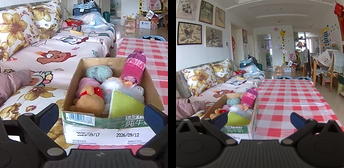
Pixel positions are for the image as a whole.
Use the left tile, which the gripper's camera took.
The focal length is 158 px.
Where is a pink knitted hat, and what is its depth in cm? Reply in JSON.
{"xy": [135, 66], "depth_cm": 42.4}
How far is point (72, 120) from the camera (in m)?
0.283
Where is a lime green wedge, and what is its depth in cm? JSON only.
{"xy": [125, 105], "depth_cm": 33.7}
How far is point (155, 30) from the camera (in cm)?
398.0
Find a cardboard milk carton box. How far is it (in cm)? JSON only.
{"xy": [106, 130], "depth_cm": 29.2}
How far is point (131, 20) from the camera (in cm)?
411.5
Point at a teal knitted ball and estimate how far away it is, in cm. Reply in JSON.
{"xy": [99, 71], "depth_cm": 47.4}
